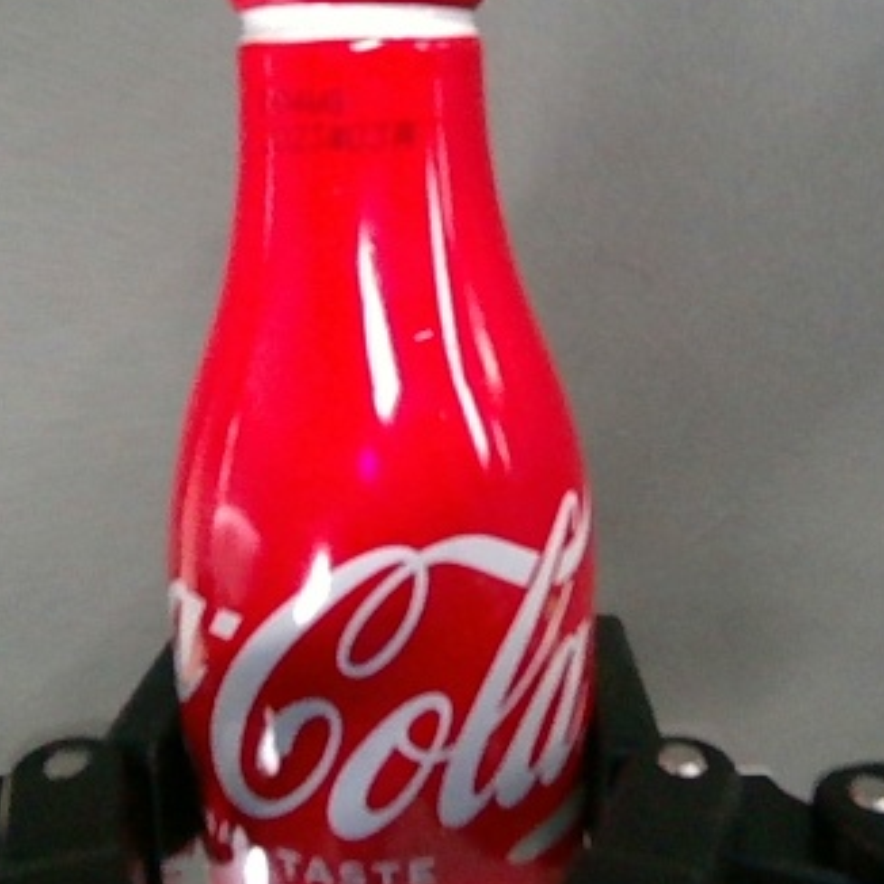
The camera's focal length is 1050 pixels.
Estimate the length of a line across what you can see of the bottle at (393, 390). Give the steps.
Actual span ≈ 3.7 cm
Opposite edges: (196, 390), (559, 390)
Span in pixels = 559 - 196 = 363 px
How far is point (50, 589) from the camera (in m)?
0.226
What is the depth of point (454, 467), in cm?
9.7
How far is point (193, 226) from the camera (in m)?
0.215
